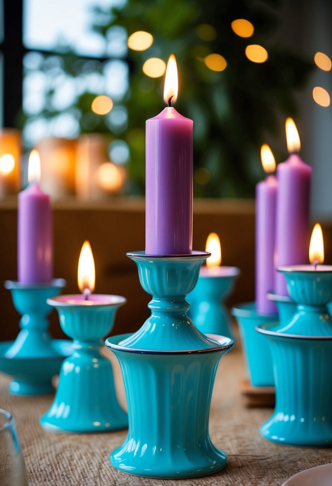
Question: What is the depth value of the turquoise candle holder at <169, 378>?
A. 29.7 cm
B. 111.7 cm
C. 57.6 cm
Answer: C

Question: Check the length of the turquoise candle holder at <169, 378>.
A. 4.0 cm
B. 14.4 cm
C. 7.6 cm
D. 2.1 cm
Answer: B

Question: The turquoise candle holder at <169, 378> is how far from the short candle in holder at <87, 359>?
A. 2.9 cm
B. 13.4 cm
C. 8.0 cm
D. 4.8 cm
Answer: B

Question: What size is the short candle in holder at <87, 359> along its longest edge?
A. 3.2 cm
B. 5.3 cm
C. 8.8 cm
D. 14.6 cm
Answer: D

